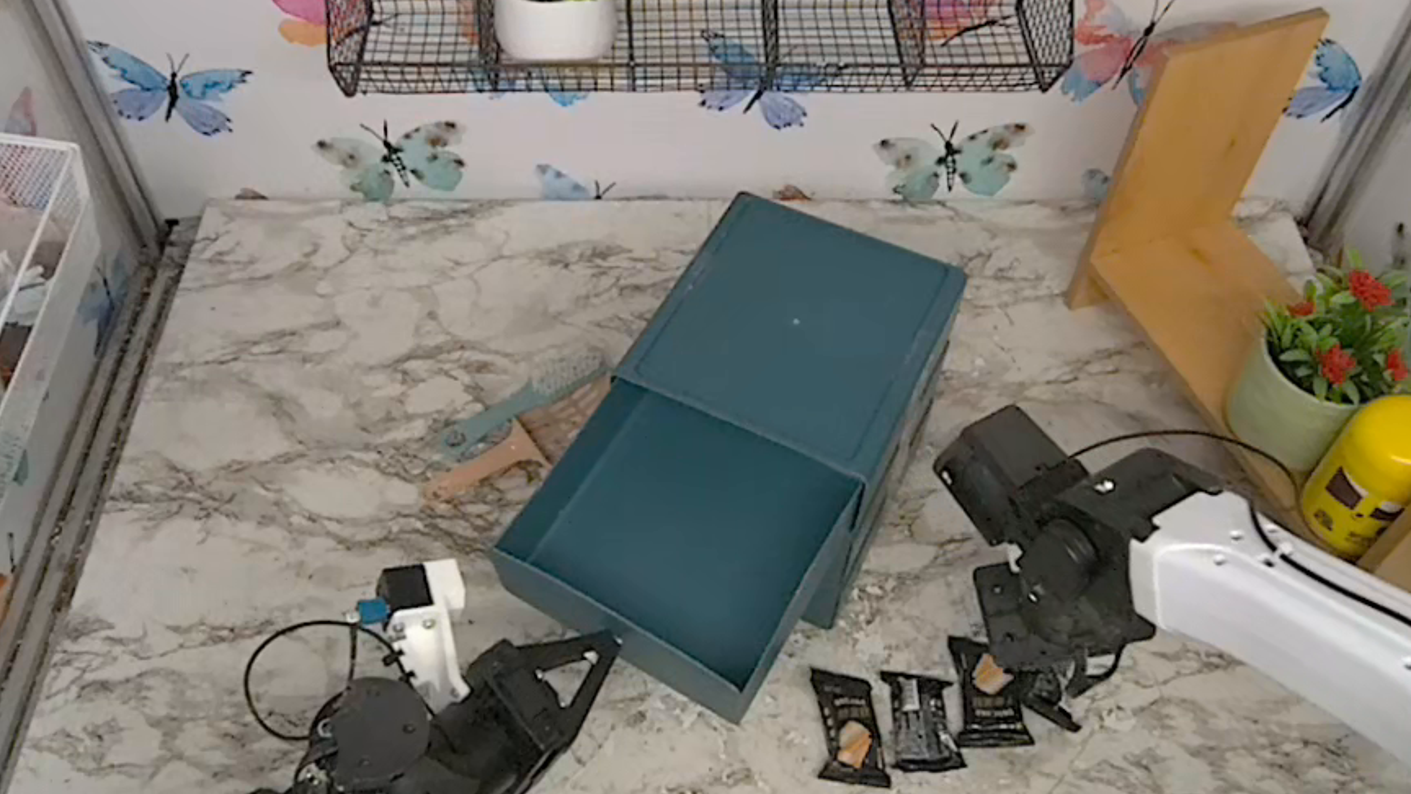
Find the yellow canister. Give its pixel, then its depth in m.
(1390, 451), 0.842 m
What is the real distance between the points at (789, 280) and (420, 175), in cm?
50.4
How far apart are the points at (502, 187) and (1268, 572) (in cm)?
87.1
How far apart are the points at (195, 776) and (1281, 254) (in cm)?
107.0
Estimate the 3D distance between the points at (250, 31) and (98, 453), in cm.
40.0
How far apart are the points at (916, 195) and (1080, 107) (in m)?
0.18
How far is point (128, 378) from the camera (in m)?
1.16
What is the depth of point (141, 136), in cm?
117.8
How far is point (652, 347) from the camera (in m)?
0.85
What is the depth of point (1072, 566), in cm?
62.3
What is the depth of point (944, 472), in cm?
74.1
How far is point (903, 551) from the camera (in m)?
1.00
